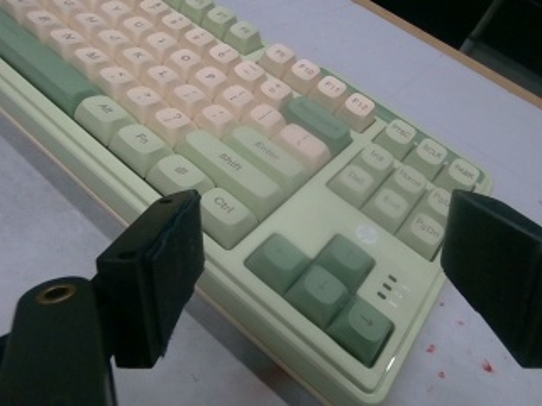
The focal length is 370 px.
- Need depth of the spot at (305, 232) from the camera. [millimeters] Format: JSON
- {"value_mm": 152}
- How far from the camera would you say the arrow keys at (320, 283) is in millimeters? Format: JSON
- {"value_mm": 131}
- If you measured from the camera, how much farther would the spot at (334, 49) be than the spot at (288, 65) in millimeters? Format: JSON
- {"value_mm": 113}
